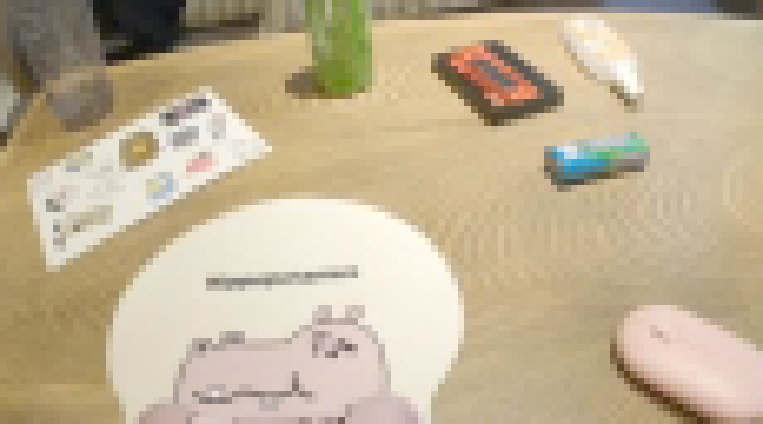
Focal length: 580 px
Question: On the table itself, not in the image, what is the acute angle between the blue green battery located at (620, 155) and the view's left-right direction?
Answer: Roughly 7 degrees.

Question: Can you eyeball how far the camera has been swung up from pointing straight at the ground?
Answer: Roughly 47 degrees.

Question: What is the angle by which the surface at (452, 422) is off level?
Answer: Roughly 0 degrees.

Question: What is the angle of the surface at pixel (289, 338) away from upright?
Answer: Roughly 88 degrees.

